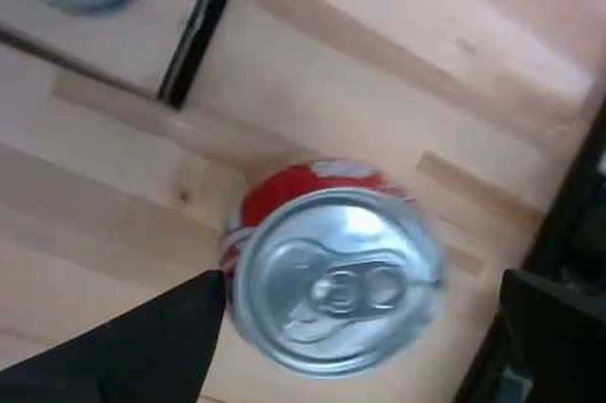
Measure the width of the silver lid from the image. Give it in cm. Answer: Width-wise, the silver lid comes in at 5.2cm.
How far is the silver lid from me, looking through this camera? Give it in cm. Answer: The distance from the camera to the silver lid comes out to 10.4cm.
